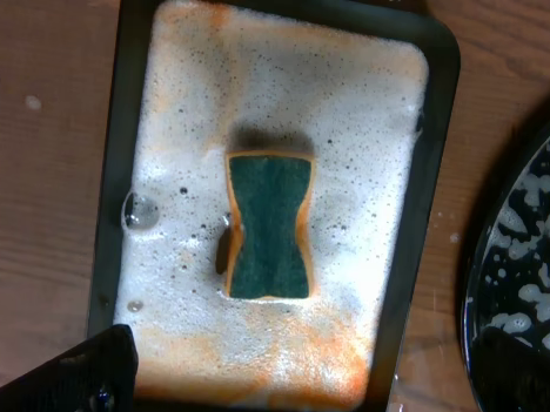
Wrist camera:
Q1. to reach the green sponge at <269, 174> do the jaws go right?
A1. no

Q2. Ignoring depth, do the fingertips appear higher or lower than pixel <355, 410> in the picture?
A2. higher

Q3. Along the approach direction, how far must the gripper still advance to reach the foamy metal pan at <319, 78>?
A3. about 18 cm

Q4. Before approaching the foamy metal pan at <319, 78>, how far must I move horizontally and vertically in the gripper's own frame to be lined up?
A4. right by 1 cm; up by 4 cm

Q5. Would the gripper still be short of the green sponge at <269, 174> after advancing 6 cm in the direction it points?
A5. yes

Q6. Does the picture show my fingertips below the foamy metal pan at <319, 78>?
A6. yes

